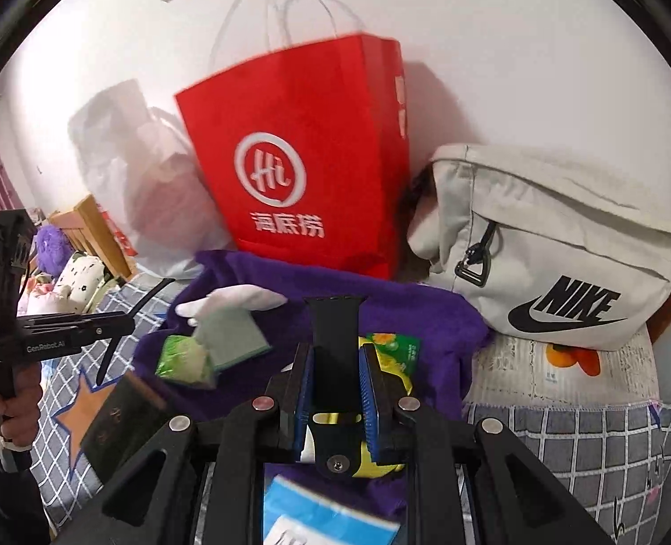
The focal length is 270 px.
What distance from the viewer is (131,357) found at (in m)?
0.301

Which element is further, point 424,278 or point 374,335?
point 424,278

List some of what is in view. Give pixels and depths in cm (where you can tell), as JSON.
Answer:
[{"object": "dark book", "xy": [122, 419], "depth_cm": 17.0}, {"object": "blue box", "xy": [326, 526]}, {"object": "green packet", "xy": [398, 346], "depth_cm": 25.8}, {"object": "grey Nike bag", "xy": [553, 255], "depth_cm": 17.7}, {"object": "green tissue pack", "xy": [182, 364], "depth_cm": 24.8}]

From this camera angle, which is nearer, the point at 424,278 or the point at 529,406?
the point at 529,406

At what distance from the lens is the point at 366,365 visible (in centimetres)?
10.0

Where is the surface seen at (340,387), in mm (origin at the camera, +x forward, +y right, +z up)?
(109, 2, -48)

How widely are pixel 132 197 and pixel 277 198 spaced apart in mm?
203

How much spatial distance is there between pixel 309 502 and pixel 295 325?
19.7cm

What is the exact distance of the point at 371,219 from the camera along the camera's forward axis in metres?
0.256

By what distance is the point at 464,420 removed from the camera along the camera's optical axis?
0.639ft

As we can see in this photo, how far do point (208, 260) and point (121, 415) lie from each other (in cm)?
23.6

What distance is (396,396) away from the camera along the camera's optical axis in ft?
0.269

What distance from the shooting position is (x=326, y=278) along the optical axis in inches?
12.24

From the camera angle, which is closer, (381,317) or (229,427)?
(229,427)

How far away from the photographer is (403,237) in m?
0.310

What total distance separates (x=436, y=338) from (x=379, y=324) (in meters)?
0.065

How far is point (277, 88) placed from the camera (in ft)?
0.635

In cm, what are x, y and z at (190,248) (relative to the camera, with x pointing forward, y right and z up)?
(35.9, -21.1, 3.6)
